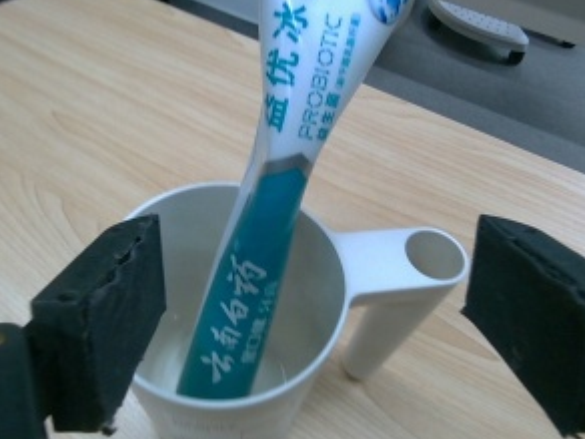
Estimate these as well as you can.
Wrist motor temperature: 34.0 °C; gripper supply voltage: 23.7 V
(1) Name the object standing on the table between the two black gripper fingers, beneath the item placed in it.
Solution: It is a white cup with a handle.
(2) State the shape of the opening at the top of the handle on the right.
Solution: The opening is round.
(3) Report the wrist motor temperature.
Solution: The wrist motor temperature is 34.0 °C.
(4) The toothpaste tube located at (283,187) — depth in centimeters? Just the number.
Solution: 11.1
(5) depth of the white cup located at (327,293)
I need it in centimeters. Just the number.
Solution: 14.3
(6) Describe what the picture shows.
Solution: A white and teal toothpaste tube stands in a white cup with a handle on a light wood-grain table, with black gripper fingers on either side.
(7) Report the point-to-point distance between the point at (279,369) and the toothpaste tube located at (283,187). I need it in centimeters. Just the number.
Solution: 11.1
